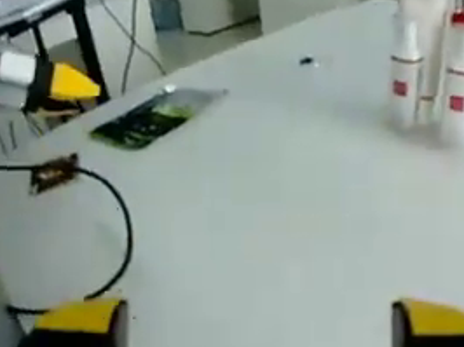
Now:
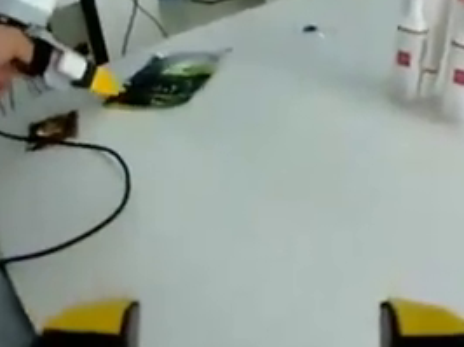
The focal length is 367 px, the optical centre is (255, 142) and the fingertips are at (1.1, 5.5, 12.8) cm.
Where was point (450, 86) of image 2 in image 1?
[447, 112]
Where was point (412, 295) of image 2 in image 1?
[422, 297]
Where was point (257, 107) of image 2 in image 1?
[255, 142]
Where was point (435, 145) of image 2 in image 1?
[432, 169]
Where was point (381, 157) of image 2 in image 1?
[380, 187]
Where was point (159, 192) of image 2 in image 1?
[158, 225]
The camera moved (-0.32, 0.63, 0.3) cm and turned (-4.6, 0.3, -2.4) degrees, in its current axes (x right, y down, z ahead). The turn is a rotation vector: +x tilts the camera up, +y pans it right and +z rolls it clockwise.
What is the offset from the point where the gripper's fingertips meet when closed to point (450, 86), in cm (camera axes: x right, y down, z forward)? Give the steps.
In image 1: (447, 112)
Lens distortion: too large to triangulate
Depth by eye ≈ 30.5 cm
Right of the camera ≈ 18.2 cm
Down from the camera ≈ -5.3 cm
From the fingertips = (right, down, depth) - fingertips = (18.2, -5.3, 30.5) - (1.1, 5.5, 12.8) = (17.1, -10.8, 17.7) cm
Between the fingers? no
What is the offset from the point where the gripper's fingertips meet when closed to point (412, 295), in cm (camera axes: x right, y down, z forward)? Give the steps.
In image 1: (422, 297)
Lens distortion: too large to triangulate
Depth by eye ≈ 18.4 cm
Right of the camera ≈ 9.0 cm
Down from the camera ≈ 8.8 cm
From the fingertips = (right, down, depth) - fingertips = (9.0, 8.8, 18.4) - (1.1, 5.5, 12.8) = (7.9, 3.3, 5.6) cm
Between the fingers? no
